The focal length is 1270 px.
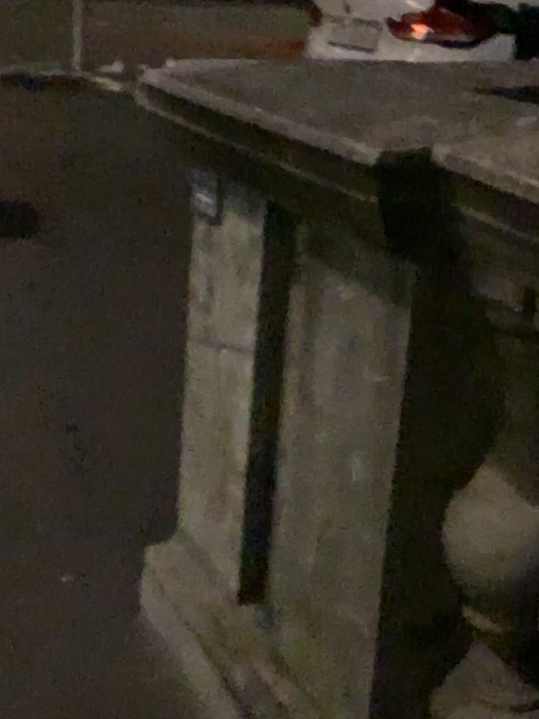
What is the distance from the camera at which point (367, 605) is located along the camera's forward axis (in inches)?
65.0

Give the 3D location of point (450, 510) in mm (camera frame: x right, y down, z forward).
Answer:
(227, 190, 1617)

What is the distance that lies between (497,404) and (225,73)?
0.62 meters

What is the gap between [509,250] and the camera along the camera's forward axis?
1388mm

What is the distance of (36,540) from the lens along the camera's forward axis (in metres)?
2.70

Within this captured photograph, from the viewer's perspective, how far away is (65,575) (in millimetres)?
2570

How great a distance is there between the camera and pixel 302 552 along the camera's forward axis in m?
1.87

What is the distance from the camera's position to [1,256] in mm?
4901

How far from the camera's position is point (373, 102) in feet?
5.13

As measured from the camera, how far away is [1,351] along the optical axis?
387 centimetres

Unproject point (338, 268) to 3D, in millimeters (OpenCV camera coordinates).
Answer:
(88, -118, 1647)

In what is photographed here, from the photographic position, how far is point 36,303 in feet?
14.3

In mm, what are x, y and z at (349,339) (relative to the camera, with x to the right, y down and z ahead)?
(103, -26, 1648)
